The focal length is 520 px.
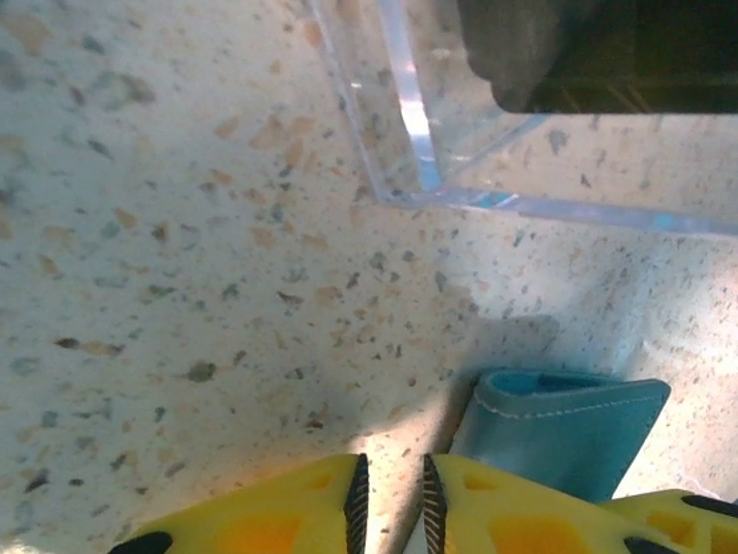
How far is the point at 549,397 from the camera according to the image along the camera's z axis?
4.01 inches

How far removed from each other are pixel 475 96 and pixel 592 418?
7.9 centimetres

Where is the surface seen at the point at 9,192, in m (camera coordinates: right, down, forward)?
(-0.035, -0.008, 0.051)

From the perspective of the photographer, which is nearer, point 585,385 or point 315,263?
point 315,263

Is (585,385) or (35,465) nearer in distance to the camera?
(35,465)

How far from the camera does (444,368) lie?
0.102 metres

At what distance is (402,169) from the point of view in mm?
76

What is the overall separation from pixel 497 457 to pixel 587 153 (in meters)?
0.063

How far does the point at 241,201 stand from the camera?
0.065m

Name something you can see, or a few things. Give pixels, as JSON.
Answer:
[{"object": "clear box", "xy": [415, 156]}]

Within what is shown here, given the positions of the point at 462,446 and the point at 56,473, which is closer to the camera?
the point at 56,473

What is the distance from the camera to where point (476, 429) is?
101 millimetres

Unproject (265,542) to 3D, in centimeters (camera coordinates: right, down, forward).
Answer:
(-1.4, 3.6, 7.0)

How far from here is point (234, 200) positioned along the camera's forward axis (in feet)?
0.211

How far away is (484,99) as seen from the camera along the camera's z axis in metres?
0.080

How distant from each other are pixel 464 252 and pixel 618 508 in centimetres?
8.1

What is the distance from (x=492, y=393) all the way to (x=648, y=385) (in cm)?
5.5

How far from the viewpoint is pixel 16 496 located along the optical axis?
2.52 inches
